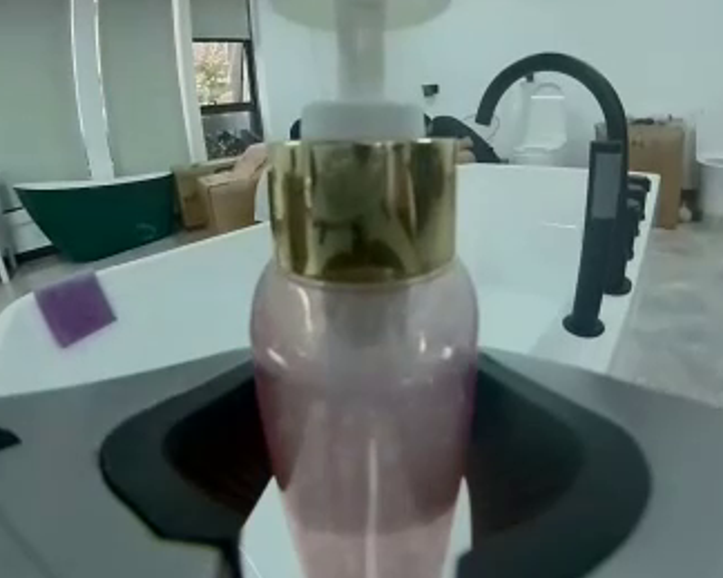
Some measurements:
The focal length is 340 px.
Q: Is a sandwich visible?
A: nope
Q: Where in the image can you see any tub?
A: [541, 210]
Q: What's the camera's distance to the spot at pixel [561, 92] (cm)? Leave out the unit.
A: 218
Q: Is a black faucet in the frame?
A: yep
